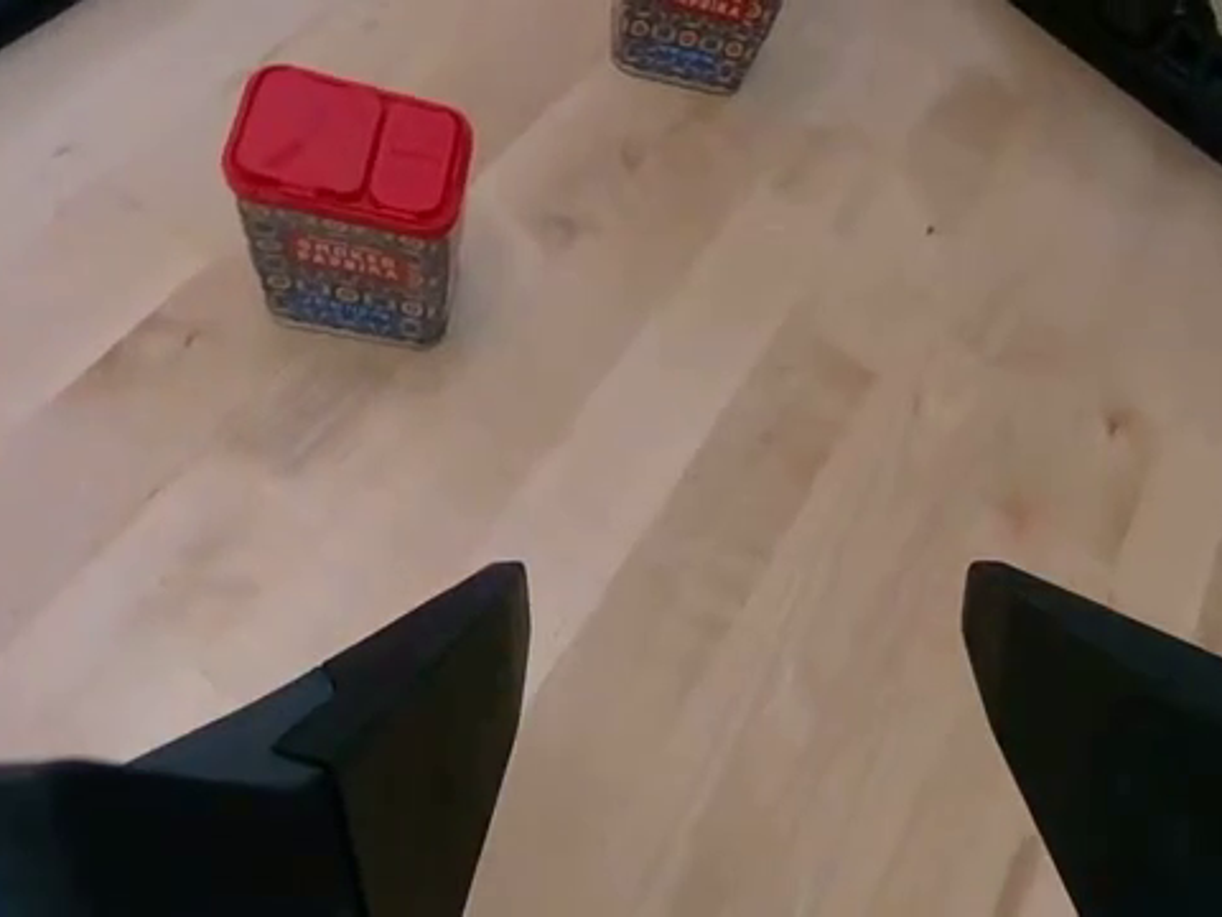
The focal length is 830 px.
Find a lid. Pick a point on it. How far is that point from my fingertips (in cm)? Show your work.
Where the fingertips would meet: at (742, 611), depth ≈ 11.0 cm
Lid: at (344, 151), depth ≈ 23.9 cm
Ahead = object depth − fingertip depth = 23.9 − 11.0 = 12.9 cm
Right of the fingertips ≈ -10.4 cm
Down from the fingertips ≈ -11.1 cm
Total distance = √(ahead² + right² + down²) = √(12.9² + (-10.4)² + (-11.1)²) = 19.9 cm
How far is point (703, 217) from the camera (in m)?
0.371
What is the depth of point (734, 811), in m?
0.288
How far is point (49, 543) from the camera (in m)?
0.255
